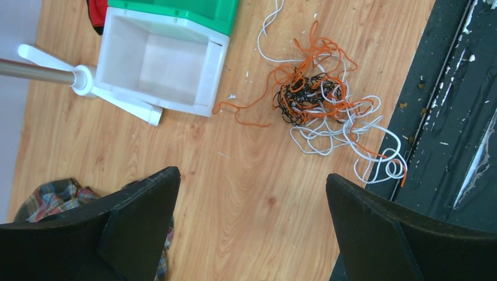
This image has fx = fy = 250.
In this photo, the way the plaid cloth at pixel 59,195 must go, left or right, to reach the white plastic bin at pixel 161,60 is right.
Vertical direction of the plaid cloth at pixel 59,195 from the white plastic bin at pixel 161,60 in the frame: down
